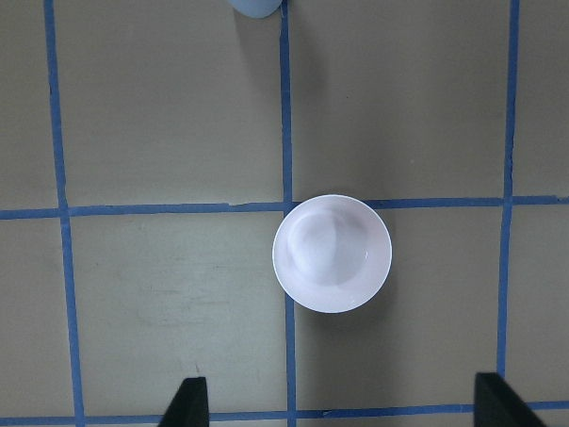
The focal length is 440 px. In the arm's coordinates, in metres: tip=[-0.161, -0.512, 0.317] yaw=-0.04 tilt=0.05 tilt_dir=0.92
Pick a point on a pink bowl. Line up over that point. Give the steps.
Pink bowl: at (332, 253)
Where the gripper would land: (308, 260)
Error right in the picture ≈ 0.025 m
Error up in the picture ≈ 0.007 m
Picture right, in the arm's axes = (cos(yaw), sin(yaw)) = (cos(-0.04), sin(-0.04)) = (0.999, -0.040)
Picture up, in the arm's axes = (-sin(yaw), cos(yaw)) = (0.040, 0.999)
Move = error right · picture right + error up · picture up = 0.025 · (0.999, -0.040) + 0.007 · (0.040, 0.999) = (0.025, 0.006) m
Goal = tip + move = (-0.161, -0.512) + (0.025, 0.006) = (-0.136, -0.506) m
Distance to move = √(0.025² + 0.006²) = 0.026 m
Lined up before moving (within 0.02 m)? 0.026 ≥ 0.02, so no
